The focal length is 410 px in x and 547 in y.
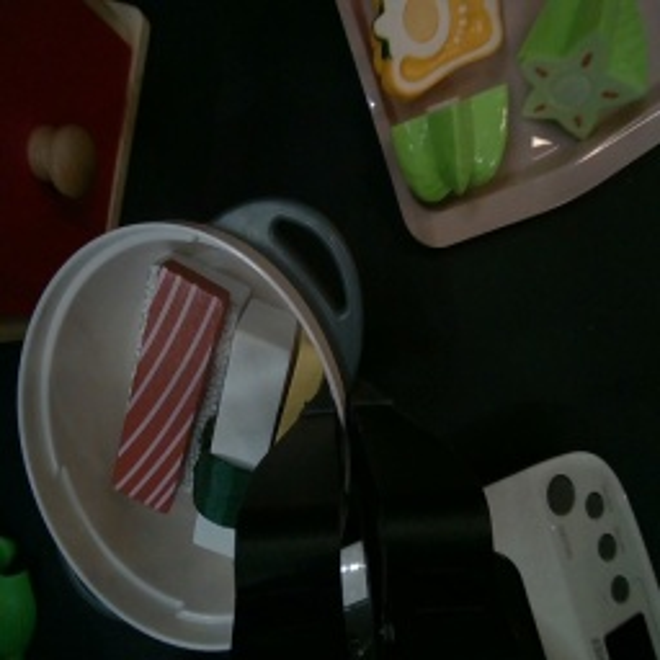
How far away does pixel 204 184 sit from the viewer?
0.754 ft

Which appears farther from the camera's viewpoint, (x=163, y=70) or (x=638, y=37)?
(x=163, y=70)

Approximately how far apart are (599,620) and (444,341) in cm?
11.5

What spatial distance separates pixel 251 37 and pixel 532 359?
20.0 centimetres

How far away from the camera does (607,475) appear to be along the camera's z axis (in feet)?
0.596

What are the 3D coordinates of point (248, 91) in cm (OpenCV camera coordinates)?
(-4.6, -10.1, 22.4)

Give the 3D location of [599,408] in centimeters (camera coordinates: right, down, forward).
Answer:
(13.5, 2.9, 20.1)

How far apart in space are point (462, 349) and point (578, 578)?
0.092 m

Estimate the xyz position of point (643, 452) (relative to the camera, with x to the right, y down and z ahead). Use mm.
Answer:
(155, 45, 198)

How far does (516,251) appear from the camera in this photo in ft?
0.674

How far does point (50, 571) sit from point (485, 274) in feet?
0.964

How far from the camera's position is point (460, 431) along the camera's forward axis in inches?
8.38

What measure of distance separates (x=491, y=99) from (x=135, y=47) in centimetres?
18.9

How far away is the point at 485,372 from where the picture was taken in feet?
0.688

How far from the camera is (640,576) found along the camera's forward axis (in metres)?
0.180

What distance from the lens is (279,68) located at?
22.1cm

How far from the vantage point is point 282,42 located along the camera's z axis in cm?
22.0

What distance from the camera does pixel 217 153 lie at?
0.748 feet

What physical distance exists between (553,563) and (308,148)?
7.58 inches

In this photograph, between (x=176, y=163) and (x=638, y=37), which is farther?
(x=176, y=163)
